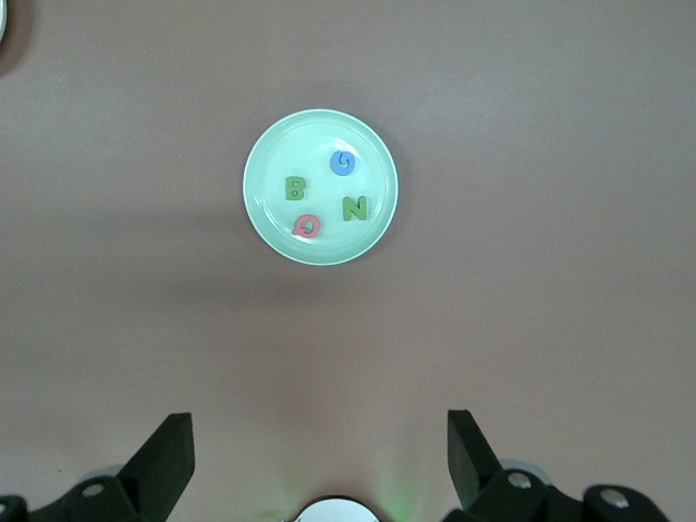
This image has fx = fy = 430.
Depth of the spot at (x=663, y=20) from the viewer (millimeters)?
514

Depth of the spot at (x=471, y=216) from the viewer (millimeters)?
579

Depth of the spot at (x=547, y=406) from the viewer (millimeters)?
646

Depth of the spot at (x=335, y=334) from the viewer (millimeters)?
627

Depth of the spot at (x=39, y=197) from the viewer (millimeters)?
589

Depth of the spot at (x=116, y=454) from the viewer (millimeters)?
690

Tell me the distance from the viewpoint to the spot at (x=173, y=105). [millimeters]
554

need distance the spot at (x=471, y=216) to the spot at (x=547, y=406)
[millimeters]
319

